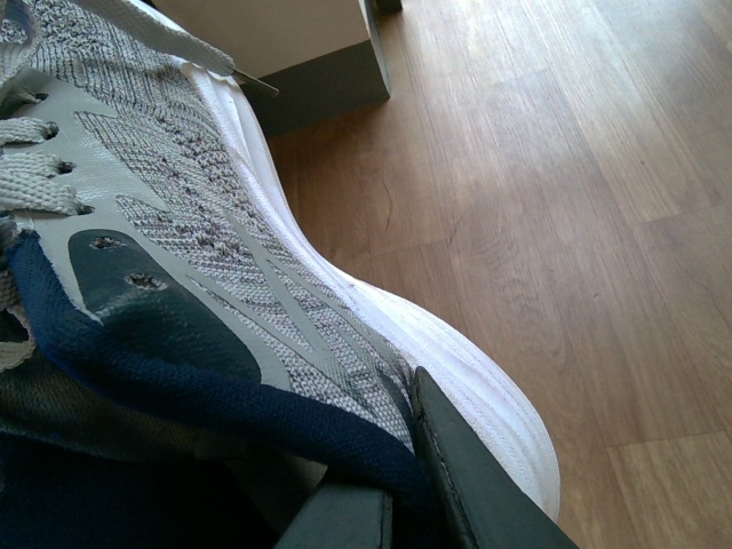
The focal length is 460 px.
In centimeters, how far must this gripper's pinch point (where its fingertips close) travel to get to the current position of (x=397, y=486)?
3.7

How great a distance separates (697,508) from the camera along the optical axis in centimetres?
42.7

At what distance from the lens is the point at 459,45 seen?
0.762 m

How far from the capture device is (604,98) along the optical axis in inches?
25.03

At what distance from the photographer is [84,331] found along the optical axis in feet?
0.198

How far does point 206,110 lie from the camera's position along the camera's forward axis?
149mm

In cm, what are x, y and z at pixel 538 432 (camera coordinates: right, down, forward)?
(5.2, 4.6, 13.6)

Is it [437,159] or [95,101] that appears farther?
[437,159]

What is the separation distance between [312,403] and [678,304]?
56.5 centimetres

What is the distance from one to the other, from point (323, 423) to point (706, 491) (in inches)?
20.79

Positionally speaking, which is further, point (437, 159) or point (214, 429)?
point (437, 159)

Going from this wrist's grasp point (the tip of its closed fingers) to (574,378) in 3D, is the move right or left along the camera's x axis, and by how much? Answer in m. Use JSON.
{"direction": "right", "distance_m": 0.225}

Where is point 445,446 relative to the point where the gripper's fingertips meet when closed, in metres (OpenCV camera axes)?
(0.005, 0.004, -0.028)

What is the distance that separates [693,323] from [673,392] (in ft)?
0.273

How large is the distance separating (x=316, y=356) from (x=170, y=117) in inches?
3.76

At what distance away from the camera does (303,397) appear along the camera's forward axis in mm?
67

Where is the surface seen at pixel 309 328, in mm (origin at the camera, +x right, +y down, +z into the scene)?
(-11, 9, 86)

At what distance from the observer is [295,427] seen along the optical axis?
0.064 m

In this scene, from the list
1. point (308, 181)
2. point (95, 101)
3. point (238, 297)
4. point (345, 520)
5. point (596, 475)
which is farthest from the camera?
point (308, 181)

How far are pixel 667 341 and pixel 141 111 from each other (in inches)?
21.55

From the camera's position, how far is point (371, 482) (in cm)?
6.5

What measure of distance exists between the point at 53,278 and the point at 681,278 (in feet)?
1.987

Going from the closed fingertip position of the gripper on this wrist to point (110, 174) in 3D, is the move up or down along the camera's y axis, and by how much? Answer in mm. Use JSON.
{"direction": "up", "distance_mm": 45}

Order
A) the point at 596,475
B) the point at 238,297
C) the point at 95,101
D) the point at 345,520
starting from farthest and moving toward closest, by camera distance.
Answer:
the point at 596,475
the point at 95,101
the point at 238,297
the point at 345,520

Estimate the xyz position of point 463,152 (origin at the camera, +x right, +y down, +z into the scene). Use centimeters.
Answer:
(14.2, -18.5, 66.1)

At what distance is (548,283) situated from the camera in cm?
55.0

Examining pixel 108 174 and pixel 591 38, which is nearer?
pixel 108 174
